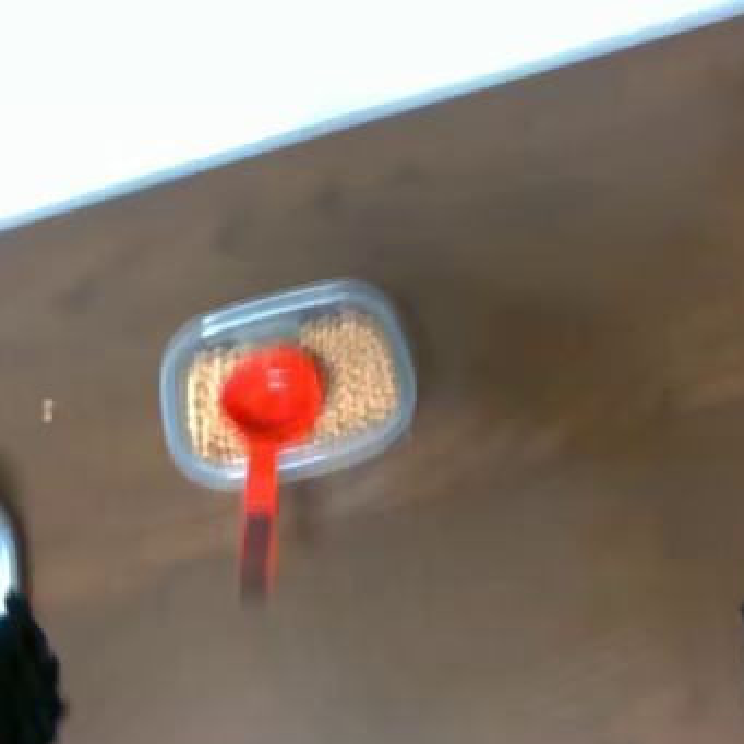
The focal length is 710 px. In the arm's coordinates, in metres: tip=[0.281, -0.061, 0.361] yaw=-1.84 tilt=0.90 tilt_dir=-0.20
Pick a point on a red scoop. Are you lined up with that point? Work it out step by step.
Red scoop: at (269, 396)
Going straight down, the gripper lands at: (435, 726)
Offset right in the picture ≈ -0.101 m
Offset up in the picture ≈ 0.192 m
Picture right, in the arm's axes = (cos(yaw), sin(yaw)) = (cos(-1.84), sin(-1.84)) = (-0.266, -0.964)
Picture up, in the arm's axes = (-sin(yaw), cos(yaw)) = (0.964, -0.266)
Move = offset right · picture right + offset up · picture up = -0.101 · (-0.266, -0.964) + 0.192 · (0.964, -0.266) = (0.212, 0.046) m
Target = tip + move = (0.281, -0.061) + (0.212, 0.046) = (0.493, -0.015) m
Distance to move = √(0.212² + 0.046²) = 0.217 m
Lined up (within 0.02 m)? 0.217 ≥ 0.02, so no
